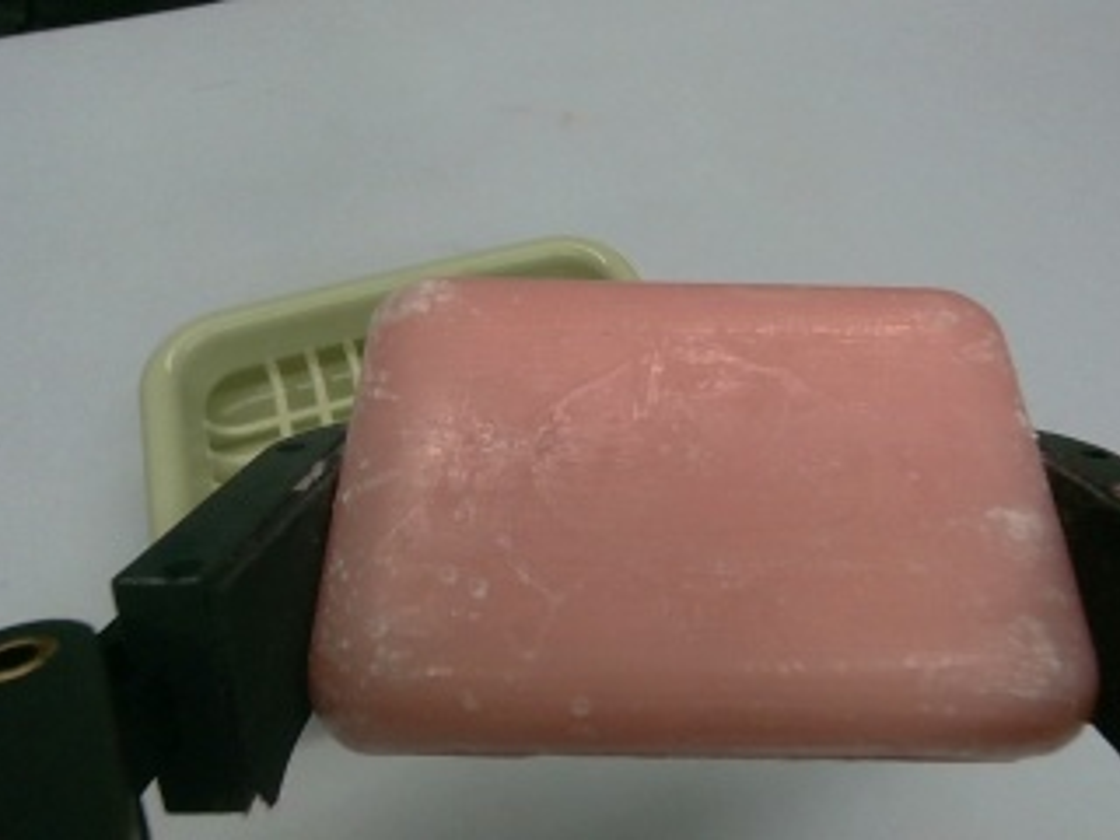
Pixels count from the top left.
Direction check: does moving the green soap dish at x=253, y=369 to the pink soap bar mean going left or right in the image? right
Would you say the pink soap bar is narrower than 0.1 metres? yes
If the robot picked up the pink soap bar and set it down at the green soap dish at x=253, y=369, would the object move farther from the camera or closer to the camera? farther
From the green soap dish at x=253, y=369, is the pink soap bar down or up in the frame? down
